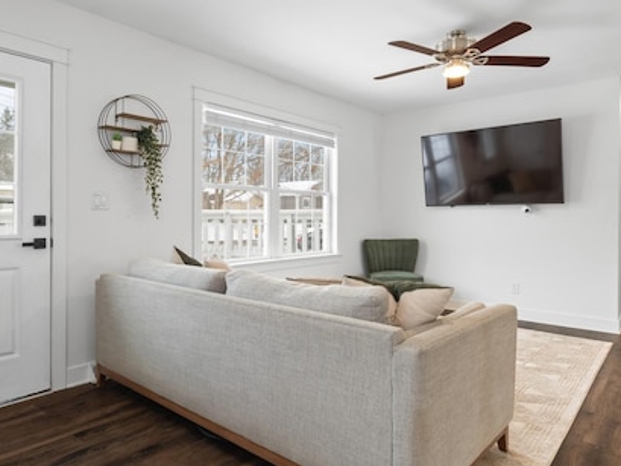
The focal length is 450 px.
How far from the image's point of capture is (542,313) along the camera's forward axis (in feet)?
15.9

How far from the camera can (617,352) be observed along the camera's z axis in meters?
3.80

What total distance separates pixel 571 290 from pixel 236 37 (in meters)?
4.05

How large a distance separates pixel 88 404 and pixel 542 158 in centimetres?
455

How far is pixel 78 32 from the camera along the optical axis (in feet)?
9.43

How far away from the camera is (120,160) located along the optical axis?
10.2 feet

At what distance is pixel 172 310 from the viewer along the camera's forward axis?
7.57 ft

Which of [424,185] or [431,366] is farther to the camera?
[424,185]

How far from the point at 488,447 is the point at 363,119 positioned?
4.34 metres

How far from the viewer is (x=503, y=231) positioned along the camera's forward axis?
5108 millimetres

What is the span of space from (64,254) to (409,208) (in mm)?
4113

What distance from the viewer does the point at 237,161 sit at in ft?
13.8

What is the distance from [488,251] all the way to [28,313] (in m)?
4.54

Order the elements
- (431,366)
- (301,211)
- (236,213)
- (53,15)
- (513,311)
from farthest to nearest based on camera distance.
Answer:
(301,211) > (236,213) > (53,15) > (513,311) > (431,366)

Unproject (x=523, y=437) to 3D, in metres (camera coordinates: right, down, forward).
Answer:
(1.07, 1.03, 2.33)

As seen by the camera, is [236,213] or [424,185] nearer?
[236,213]

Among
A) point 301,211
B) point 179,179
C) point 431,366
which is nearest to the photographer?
point 431,366

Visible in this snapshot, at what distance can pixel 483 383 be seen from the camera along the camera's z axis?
185 cm

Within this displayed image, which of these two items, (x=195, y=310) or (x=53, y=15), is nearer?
(x=195, y=310)

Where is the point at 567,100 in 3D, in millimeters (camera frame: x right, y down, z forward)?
(2619, -1357, 4649)

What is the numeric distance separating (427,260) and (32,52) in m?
4.60

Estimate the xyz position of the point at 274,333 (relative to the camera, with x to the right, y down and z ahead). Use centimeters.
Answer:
(-15, 41, 183)

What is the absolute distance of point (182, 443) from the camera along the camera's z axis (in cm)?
220
